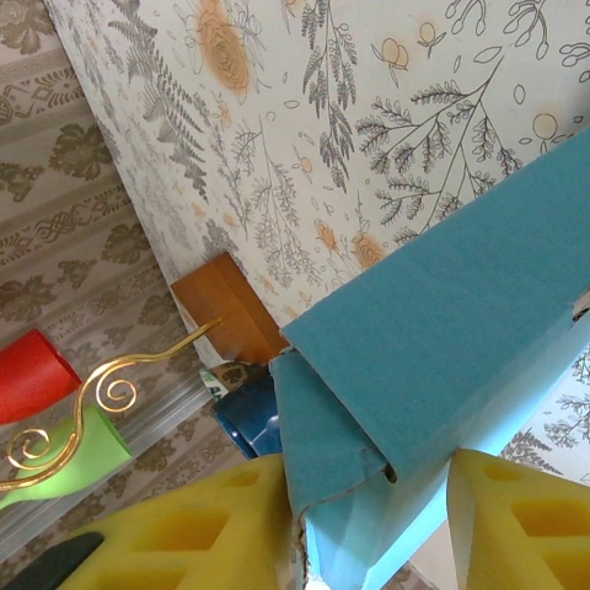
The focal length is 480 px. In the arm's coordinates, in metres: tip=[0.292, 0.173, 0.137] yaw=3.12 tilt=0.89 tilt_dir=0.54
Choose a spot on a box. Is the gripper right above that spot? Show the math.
Box: at (498, 307)
Spot straight below the gripper: (372, 477)
Gap right in the image ≈ 0.000 m
Gap up in the image ≈ 0.026 m
Image right, in the arm's axes = (cos(yaw), sin(yaw)) = (cos(3.12), sin(3.12)) = (-1.000, 0.022)
Image up, in the arm's axes = (-sin(yaw), cos(yaw)) = (-0.022, -1.000)
Move = gap right · image right + gap up · image up = 0.000 · (-1.000, 0.022) + 0.026 · (-0.022, -1.000) = (-0.001, -0.026) m
Target = tip + move = (0.292, 0.173) + (-0.001, -0.026) = (0.291, 0.147) m
Length of the move = √((-0.001)² + (-0.026)²) = 0.026 m
Lined up (within 0.02 m)? 0.026 ≥ 0.02, so no
